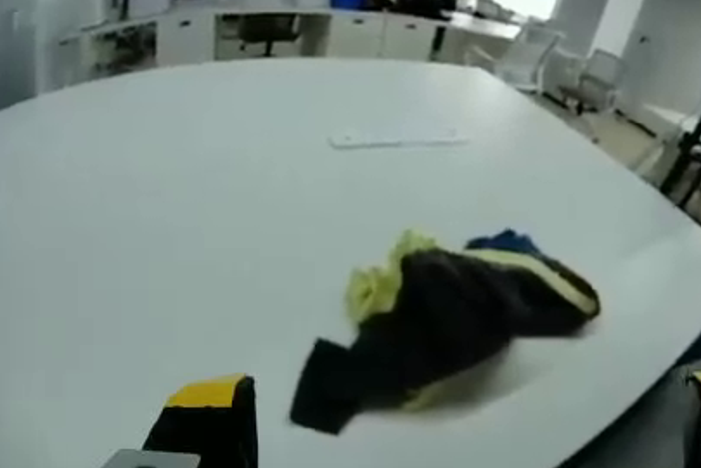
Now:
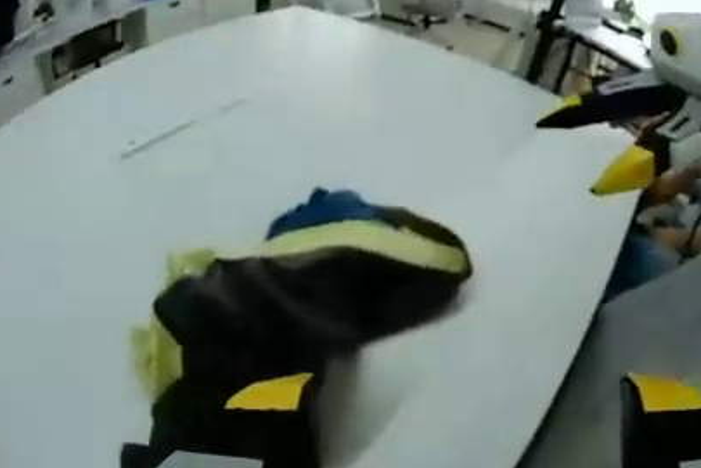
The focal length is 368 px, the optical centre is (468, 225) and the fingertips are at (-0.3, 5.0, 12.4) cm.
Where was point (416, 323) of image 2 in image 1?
[554, 334]
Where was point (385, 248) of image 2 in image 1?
[549, 280]
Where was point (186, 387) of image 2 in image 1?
[394, 318]
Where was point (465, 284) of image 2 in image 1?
[590, 321]
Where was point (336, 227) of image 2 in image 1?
[521, 256]
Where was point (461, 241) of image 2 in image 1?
[594, 293]
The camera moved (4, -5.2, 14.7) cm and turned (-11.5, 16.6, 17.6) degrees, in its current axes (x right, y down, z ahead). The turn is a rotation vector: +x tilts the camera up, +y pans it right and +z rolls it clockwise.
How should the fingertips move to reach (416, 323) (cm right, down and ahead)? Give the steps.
In image 1: (554, 334)
Lens distortion: small
With the camera's turn undone = (554, 334) rotated by (11.5, -16.6, -17.6) degrees = (462, 243)
Disparity in y = 243 − 323 = -80 px
Pixels from centre = 243 − 225 = 18 px
Depth = (focal length × move down − pixels from centre × move ahead) / disparity = (368 × (-5.2) − 18 × 14.7) / (-80) = (-1913.6 − 264.6) / (-80) = -2178.2 / (-80) = 27.2 cm
Right of the camera ≈ -4.0 cm
Down from the camera ≈ 7.4 cm
From the fingertips = (right, down, depth) − fingertips = (-4.0, 7.4, 27.2) − (-0.3, 5.0, 12.4) = (-3.7, 2.4, 14.8) cm
Would the fingertips close on that exact spot? no
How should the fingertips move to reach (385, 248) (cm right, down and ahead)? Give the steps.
In image 1: (549, 280)
Lens distortion: too large to triangulate
Depth by eye ≈ 28.3 cm
Right of the camera = (x − centre x) × depth / focal length = (385 − 468) × 28.3 / 368 = -6.4 cm
Down from the camera = (y − centre y) × depth / focal length = (248 − 225) × 28.3 / 368 = 1.8 cm
From the fingertips = (right, down, depth) − fingertips = (-6.4, 1.8, 28.3) − (-0.3, 5.0, 12.4) = (-6.1, -3.2, 15.9) cm
Would the fingertips close on that exact spot? no
